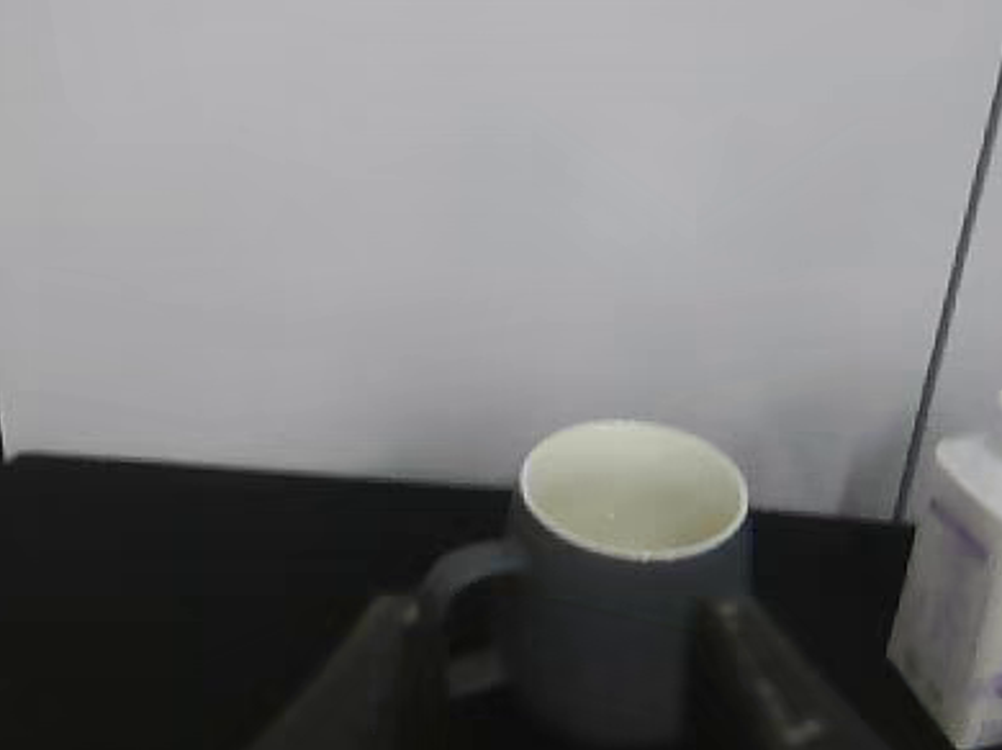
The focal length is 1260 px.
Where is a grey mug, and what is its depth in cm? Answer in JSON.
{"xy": [617, 602], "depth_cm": 39.6}
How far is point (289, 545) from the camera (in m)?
0.510
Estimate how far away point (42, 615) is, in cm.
46.3
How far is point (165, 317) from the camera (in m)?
0.531
